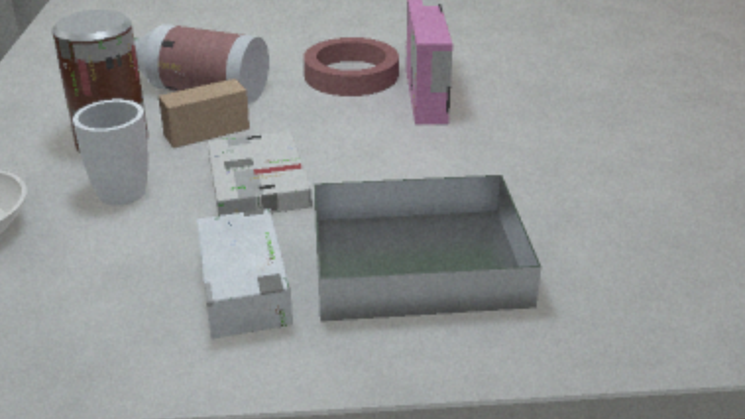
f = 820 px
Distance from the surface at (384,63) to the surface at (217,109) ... 197mm
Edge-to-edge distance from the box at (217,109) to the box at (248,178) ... 33mm
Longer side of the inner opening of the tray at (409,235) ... 147mm
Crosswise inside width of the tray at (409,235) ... 115mm
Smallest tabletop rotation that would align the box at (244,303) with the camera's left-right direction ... 76 deg
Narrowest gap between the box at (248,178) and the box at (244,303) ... 39mm
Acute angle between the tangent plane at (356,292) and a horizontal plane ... 90 deg
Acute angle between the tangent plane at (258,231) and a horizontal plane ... 0 deg
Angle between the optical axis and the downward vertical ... 56 deg
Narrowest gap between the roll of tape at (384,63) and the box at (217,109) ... 96mm
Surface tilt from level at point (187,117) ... 90 deg
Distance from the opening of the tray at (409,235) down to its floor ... 34mm
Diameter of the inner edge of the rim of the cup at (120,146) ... 47mm
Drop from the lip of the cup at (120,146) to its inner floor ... 72mm
